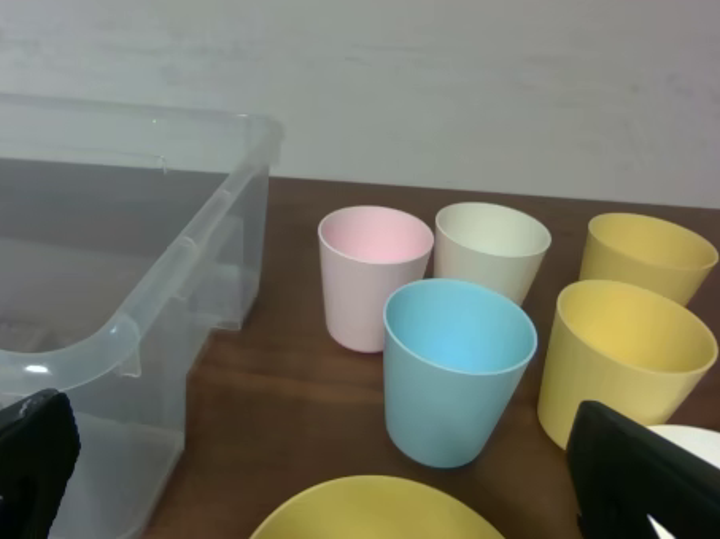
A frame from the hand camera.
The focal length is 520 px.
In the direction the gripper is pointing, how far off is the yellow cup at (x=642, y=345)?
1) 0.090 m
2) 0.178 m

2) 0.178 m

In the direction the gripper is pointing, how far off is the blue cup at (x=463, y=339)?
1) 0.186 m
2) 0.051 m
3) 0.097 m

1) 0.186 m

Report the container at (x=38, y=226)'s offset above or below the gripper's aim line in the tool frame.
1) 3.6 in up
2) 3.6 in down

2) 3.6 in down

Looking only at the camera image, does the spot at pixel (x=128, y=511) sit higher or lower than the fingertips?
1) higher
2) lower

2) lower

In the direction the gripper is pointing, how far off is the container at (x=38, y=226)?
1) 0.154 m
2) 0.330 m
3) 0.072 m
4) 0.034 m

2) 0.330 m

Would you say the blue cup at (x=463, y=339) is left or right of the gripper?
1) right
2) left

1) right

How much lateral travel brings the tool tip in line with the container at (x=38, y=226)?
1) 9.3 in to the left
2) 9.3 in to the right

1) 9.3 in to the left

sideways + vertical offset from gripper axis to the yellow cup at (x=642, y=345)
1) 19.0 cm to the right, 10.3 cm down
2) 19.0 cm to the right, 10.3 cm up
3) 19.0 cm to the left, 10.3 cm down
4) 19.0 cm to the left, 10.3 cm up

1) 19.0 cm to the right, 10.3 cm down

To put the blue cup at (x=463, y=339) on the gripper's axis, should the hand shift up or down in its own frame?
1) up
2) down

2) down

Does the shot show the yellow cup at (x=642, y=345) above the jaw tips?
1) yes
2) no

1) yes

